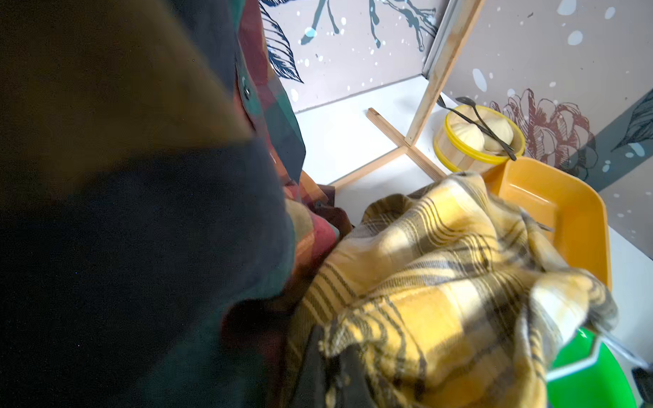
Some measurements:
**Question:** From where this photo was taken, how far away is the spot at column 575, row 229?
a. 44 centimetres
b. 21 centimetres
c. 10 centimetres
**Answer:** a. 44 centimetres

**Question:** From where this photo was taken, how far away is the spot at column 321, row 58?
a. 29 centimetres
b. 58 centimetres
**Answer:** b. 58 centimetres

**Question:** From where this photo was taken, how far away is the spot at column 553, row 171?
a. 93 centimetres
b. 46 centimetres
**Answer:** b. 46 centimetres

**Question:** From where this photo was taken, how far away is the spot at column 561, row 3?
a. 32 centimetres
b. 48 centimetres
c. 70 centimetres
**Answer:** b. 48 centimetres

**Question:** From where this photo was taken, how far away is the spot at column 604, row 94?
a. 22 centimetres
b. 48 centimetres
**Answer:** b. 48 centimetres

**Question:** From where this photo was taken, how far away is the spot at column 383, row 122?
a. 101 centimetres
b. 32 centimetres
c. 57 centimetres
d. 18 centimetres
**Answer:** c. 57 centimetres

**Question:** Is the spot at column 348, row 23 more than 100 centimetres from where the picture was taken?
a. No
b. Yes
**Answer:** a. No

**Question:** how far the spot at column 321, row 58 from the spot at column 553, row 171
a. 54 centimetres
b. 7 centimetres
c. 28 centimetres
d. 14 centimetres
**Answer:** a. 54 centimetres

